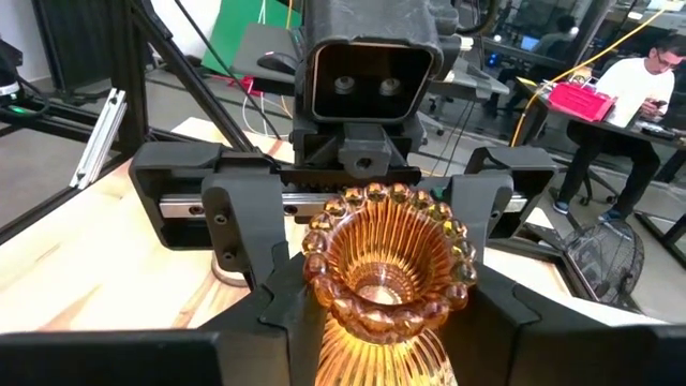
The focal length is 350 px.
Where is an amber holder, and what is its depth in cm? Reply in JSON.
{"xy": [389, 250], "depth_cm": 8.7}
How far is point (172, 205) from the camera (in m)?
0.143
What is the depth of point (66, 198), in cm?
45.3
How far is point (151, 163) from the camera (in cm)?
12.8
